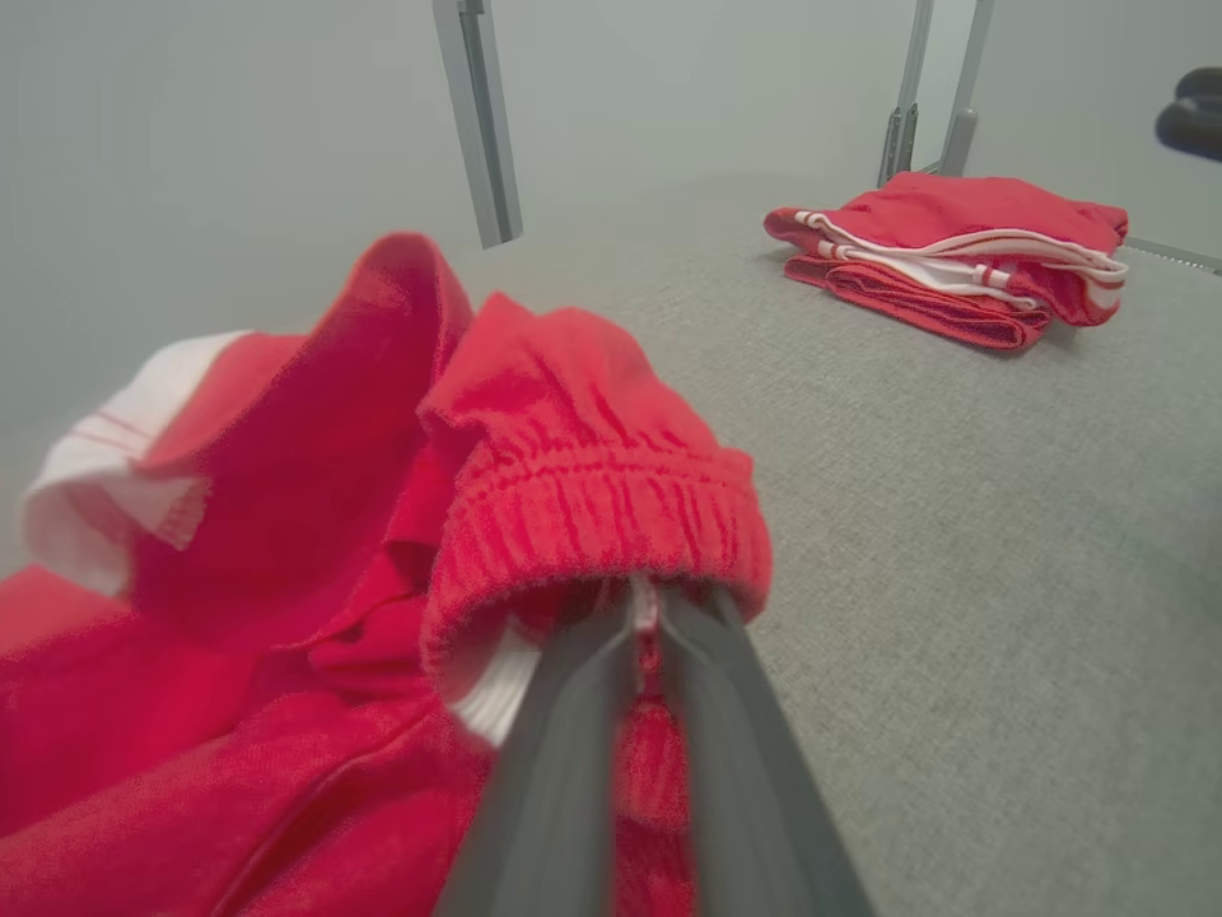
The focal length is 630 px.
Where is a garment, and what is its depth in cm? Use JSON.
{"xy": [970, 256], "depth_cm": 31.8}
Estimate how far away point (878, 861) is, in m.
0.139
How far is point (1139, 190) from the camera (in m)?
1.106
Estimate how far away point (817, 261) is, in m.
0.343
